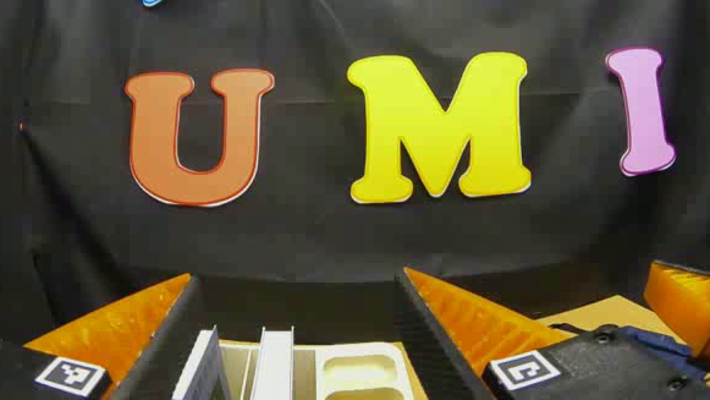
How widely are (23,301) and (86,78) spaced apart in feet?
1.87

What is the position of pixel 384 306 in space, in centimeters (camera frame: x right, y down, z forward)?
(5.9, 22.9, 70.7)

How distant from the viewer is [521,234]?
67.0 cm

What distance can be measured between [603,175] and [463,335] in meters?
0.69

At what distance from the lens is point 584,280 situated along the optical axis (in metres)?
0.71

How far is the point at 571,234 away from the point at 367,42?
0.56 meters

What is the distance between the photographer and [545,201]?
0.66 metres

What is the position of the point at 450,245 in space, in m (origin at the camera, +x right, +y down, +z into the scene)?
(0.168, 0.096, 0.673)

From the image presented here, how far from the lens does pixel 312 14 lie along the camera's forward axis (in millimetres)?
601

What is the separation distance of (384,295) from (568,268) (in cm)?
37.4

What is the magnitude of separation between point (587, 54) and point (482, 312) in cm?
70.5

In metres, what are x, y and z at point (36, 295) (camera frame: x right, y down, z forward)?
(-0.661, 0.294, 0.614)

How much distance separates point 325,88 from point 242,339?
0.58 m

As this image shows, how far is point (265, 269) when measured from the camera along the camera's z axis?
0.68 m

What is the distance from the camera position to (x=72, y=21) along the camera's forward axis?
1.809 feet

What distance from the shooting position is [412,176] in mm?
650

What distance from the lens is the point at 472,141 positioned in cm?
63.1

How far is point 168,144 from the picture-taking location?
24.53 inches
